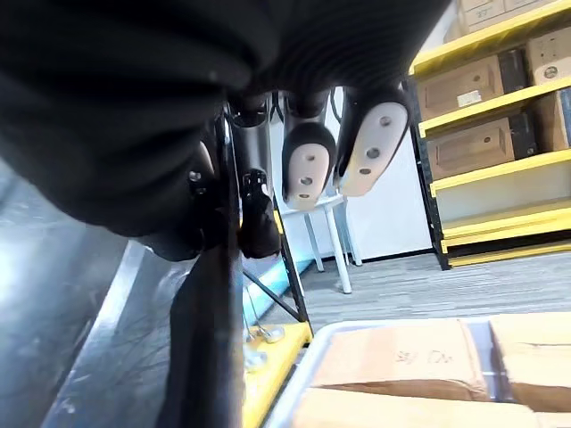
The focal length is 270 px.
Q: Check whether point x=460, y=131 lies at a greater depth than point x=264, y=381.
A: Yes.
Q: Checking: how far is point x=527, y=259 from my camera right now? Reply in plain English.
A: The range from the camera to point x=527, y=259 is 5.2 ft.
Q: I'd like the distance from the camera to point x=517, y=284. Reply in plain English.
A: The photo places point x=517, y=284 at a depth of 4.4 ft.
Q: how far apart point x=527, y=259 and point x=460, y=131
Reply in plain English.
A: The vector from point x=527, y=259 to point x=460, y=131 has a length of 2.8 ft.
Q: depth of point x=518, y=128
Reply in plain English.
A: Point x=518, y=128 has a depth from the camera of 5.2 ft.
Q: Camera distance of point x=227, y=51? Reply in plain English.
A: The distance from the camera to point x=227, y=51 is 0.2 ft.
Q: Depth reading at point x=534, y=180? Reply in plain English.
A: The photo places point x=534, y=180 at a depth of 5.7 ft.
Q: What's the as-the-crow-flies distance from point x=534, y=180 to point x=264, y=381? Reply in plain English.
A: The distance separating point x=534, y=180 and point x=264, y=381 is roughly 6.8 ft.
